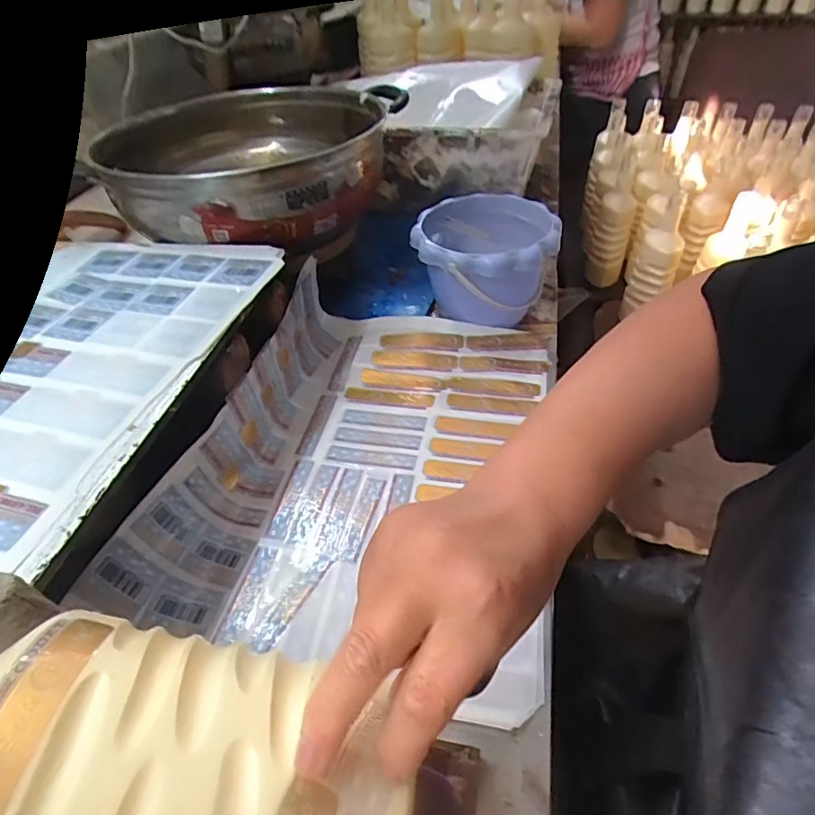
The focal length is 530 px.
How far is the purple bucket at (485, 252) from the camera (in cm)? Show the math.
Edges: (410, 244), (560, 244)
True span: about 17.2 cm
Span in the image = 560 - 410 = 150 px
Depth = focal length * true span / span in the image = 530 * 17.2 / 150 = 60.8 cm
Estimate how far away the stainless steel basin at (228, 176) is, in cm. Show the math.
Edges: (86, 168), (383, 162)
True span: about 34.3 cm
Span in the image = sqrt((383 - 86)^2 + (168 - 162)^2) = 297 px
Depth = focal length * true span / span in the image = 530 * 34.3 / 297 = 61.2 cm
